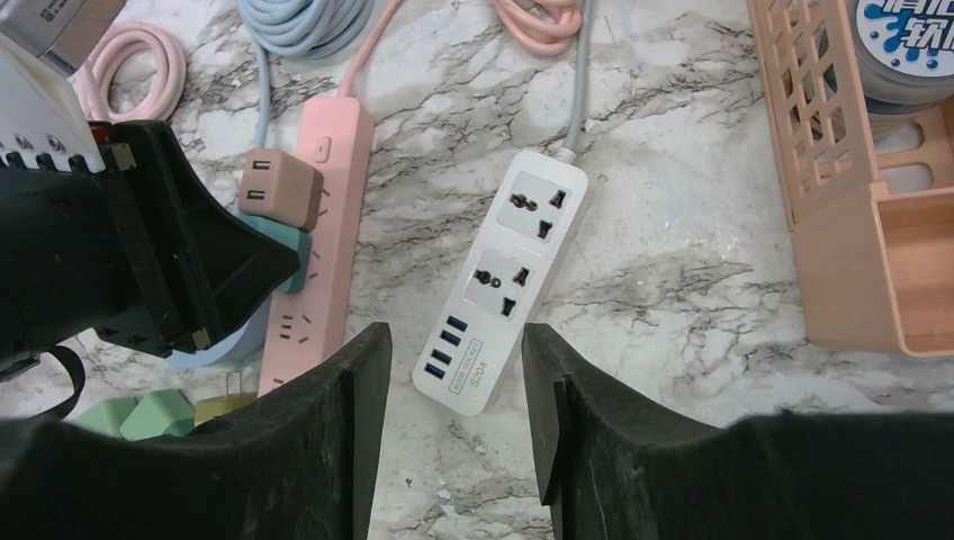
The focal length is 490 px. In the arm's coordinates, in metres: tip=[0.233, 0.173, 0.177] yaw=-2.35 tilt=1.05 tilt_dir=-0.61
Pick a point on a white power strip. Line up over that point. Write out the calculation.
White power strip: pixel (503, 284)
Going straight down, the gripper lands at: (540, 340)
Error right in the image ~ -0.016 m
Error up in the image ~ 0.032 m
Image right, in the arm's axes = (cos(yaw), sin(yaw)) = (cos(-2.35), sin(-2.35)) = (-0.703, -0.711)
Image up, in the arm's axes = (-sin(yaw), cos(yaw)) = (0.711, -0.703)
Move = error right * image right + error up * image up = -0.016 * (-0.703, -0.711) + 0.032 * (0.711, -0.703) = (0.034, -0.011) m
New position = tip + move = (0.233, 0.173) + (0.034, -0.011) = (0.267, 0.162) m
Distance to move = sqrt(0.034**2 + (-0.011)**2) = 0.036 m
Lined up before the move (within 0.02 m)? 0.036 >= 0.02, so no
